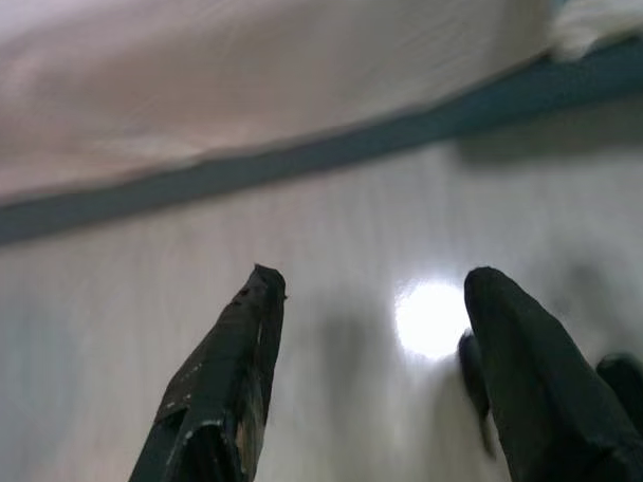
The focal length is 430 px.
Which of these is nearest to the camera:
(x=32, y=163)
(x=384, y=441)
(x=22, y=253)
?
(x=32, y=163)

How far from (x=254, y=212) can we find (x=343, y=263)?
17.1cm

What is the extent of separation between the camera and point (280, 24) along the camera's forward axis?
33.3cm

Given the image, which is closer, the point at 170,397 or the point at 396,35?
the point at 170,397

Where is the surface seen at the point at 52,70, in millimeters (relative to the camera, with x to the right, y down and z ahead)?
(-217, -138, 348)

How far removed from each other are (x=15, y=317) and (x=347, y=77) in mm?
841

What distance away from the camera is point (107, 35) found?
325 mm

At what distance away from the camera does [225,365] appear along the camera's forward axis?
6.9 cm

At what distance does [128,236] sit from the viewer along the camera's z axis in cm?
79.7

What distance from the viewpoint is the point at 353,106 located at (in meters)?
0.441

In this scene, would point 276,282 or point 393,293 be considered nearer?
point 276,282

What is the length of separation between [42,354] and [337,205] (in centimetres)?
65.1

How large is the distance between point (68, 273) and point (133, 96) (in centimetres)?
58.4

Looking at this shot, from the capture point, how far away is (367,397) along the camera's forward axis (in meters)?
0.616

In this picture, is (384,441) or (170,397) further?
(384,441)

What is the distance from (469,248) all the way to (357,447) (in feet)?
1.077

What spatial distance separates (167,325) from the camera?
2.425 ft

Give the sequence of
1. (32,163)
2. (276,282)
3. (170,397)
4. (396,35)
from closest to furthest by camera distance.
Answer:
1. (170,397)
2. (276,282)
3. (396,35)
4. (32,163)

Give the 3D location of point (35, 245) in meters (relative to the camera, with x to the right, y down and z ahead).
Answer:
(-0.573, 0.010, 0.863)

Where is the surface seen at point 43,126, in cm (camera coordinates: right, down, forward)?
(-26.2, -10.8, 40.6)

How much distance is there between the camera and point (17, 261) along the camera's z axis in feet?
2.844

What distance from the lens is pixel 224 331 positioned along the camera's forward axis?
77mm

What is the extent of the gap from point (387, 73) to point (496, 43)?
0.102 meters
